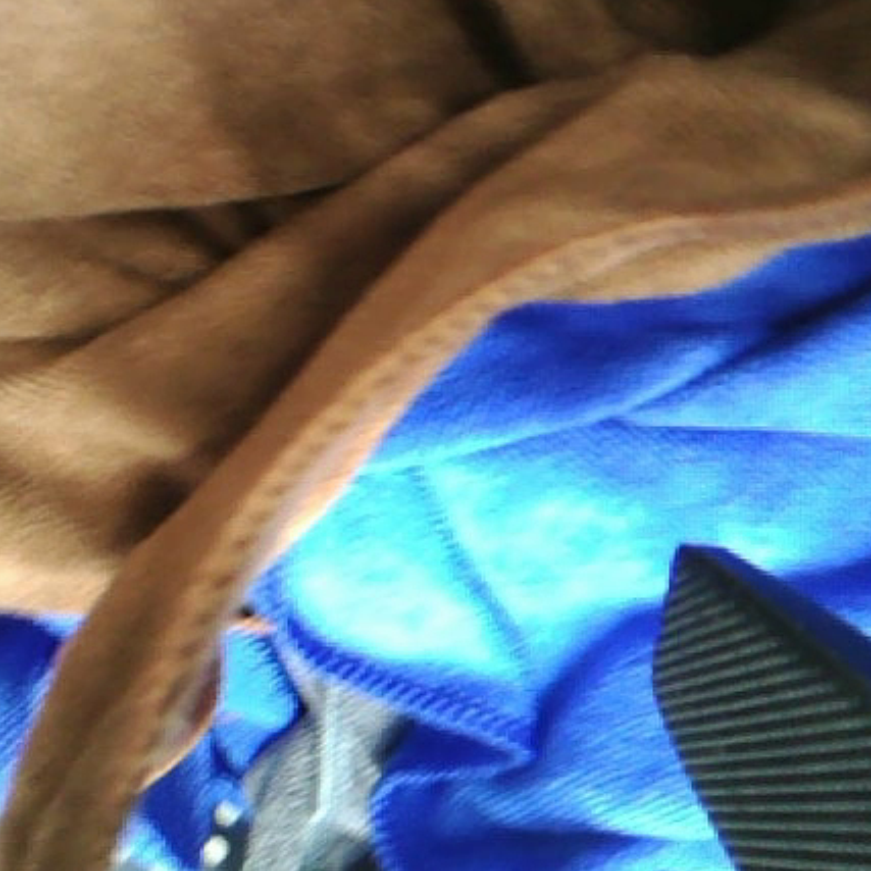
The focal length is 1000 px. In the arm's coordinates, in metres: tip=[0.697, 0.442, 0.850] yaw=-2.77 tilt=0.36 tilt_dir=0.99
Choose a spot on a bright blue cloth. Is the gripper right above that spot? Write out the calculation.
Bright blue cloth: pixel (621, 445)
Going straight down, the gripper lands at: (370, 417)
Offset right in the picture ≈ 0.038 m
Offset up in the picture ≈ 0.000 m
Picture right, in the arm's axes = (cos(yaw), sin(yaw)) = (cos(-2.77), sin(-2.77)) = (-0.932, -0.363)
Picture up, in the arm's axes = (-sin(yaw), cos(yaw)) = (0.363, -0.932)
Move = offset right * picture right + offset up * picture up = 0.038 * (-0.932, -0.363) + 0.000 * (0.363, -0.932) = (-0.035, -0.014) m
New position = tip + move = (0.697, 0.442) + (-0.035, -0.014) = (0.662, 0.428) m
Length of the move = sqrt((-0.035)^2 + (-0.014)^2) = 0.038 m
Lined up (within 0.02 m)? 0.038 >= 0.02, so no
